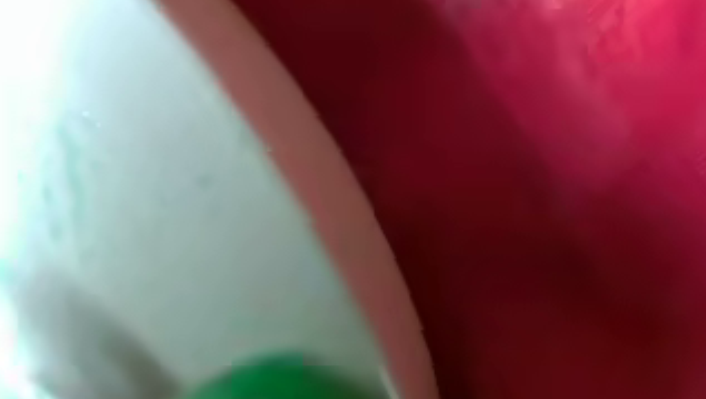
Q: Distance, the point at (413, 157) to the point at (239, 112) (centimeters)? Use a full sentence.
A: The segment joining the point at (413, 157) and the point at (239, 112) has a length of 2.2 centimeters.
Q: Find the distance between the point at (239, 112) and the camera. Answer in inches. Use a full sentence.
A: The camera sees the point at (239, 112) at a depth of 3.5 inches.
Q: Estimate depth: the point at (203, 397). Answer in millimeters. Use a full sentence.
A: From where the picture was taken, the point at (203, 397) is about 116 millimeters away.
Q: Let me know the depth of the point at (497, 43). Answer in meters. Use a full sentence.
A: The range from the camera to the point at (497, 43) is 0.072 meters.
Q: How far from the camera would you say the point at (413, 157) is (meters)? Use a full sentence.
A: The z-distance from the camera to the point at (413, 157) is 0.083 meters.
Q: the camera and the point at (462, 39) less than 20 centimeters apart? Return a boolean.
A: true
